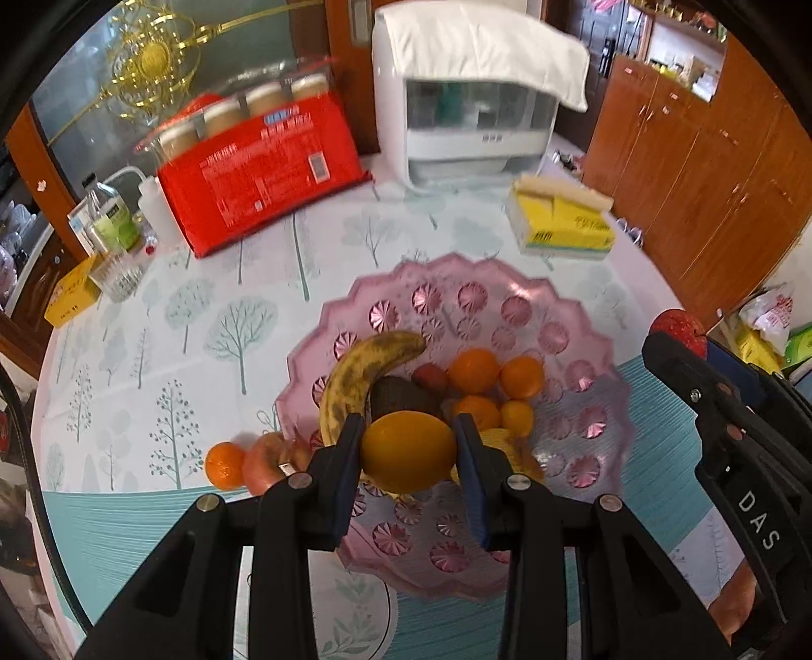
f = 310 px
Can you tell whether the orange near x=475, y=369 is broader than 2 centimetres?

yes

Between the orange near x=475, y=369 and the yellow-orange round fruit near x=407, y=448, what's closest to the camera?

the yellow-orange round fruit

